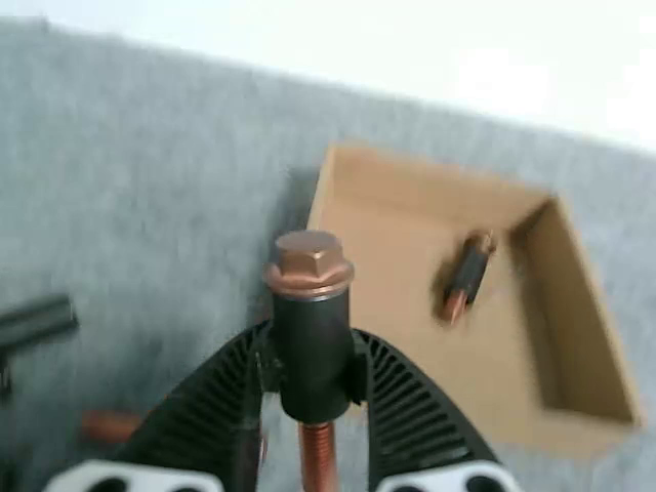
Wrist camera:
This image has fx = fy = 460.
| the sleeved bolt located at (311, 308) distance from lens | 4.2 inches. |
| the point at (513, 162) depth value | 15.8 inches. |
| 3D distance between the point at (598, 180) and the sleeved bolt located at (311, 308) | 15.2 inches. |
